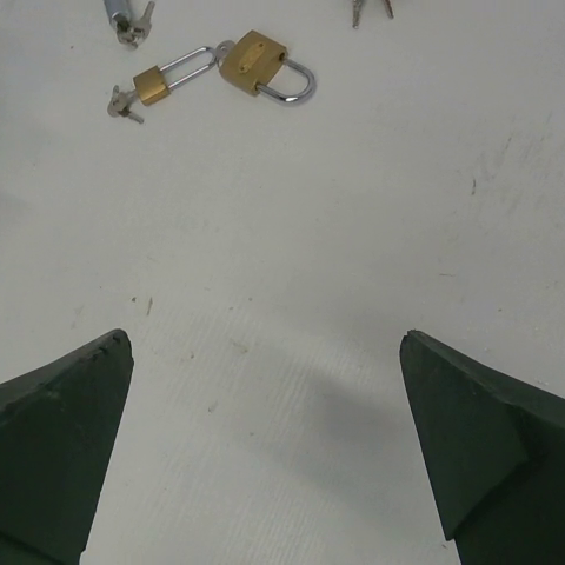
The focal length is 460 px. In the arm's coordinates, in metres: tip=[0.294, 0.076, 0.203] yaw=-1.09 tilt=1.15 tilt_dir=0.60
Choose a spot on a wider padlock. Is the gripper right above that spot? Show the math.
Wider padlock: pixel (252, 61)
Where the gripper would land: (336, 375)
Error right in the picture ~ -0.060 m
Error up in the picture ~ 0.258 m
Picture right, in the arm's axes = (cos(yaw), sin(yaw)) = (cos(-1.09), sin(-1.09)) = (0.462, -0.887)
Picture up, in the arm's axes = (-sin(yaw), cos(yaw)) = (0.887, 0.462)
Move = error right * picture right + error up * picture up = -0.060 * (0.462, -0.887) + 0.258 * (0.887, 0.462) = (0.201, 0.172) m
New position = tip + move = (0.294, 0.076) + (0.201, 0.172) = (0.495, 0.248) m
Length of the move = sqrt(0.201**2 + 0.172**2) = 0.265 m
Lined up (within 0.02 m)? 0.265 >= 0.02, so no
